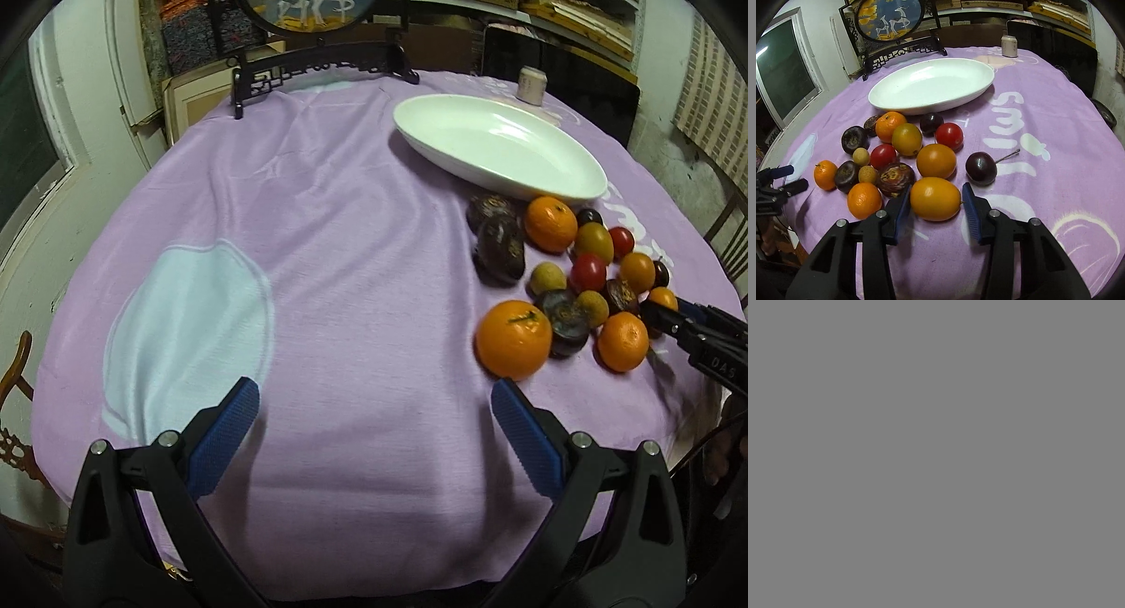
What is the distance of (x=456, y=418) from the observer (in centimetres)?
12.3

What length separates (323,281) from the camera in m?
0.170

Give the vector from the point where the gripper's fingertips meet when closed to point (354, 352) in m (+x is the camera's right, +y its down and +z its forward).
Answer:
(-0.009, -0.006, 0.015)

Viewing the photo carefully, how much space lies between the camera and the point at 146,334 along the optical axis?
13.7 cm

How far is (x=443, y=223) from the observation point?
20.5 cm

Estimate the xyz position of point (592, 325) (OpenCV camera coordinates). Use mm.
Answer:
(144, 19, 147)

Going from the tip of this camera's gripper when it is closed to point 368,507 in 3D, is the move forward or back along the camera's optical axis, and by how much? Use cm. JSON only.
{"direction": "back", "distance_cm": 3.4}

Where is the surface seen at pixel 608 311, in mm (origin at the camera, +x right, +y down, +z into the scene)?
(160, 10, 146)

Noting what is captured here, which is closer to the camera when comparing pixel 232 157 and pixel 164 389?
pixel 164 389

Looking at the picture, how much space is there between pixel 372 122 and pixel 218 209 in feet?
0.736

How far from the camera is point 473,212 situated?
0.198 metres

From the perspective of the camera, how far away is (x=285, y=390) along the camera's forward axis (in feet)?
0.435

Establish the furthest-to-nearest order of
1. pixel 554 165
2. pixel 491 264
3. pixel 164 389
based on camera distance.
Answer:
pixel 554 165, pixel 491 264, pixel 164 389

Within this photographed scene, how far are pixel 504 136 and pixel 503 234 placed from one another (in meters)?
0.245

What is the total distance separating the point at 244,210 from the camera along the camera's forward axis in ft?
0.705

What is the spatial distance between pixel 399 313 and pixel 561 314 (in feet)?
0.311

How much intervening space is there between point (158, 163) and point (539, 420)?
499 millimetres

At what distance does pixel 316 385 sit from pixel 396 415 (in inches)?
1.62

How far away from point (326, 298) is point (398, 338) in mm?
48

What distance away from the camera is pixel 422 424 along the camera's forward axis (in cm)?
12.1

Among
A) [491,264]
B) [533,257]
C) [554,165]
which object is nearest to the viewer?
[491,264]

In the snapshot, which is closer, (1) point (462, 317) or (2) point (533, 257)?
(1) point (462, 317)

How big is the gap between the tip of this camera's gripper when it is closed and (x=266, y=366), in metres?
0.057

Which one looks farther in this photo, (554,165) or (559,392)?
(554,165)

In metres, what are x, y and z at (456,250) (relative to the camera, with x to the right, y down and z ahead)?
(0.057, -0.032, 0.188)

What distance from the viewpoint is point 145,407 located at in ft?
0.361

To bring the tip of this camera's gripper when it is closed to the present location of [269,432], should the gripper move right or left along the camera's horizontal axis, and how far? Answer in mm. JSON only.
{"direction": "left", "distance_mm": 48}
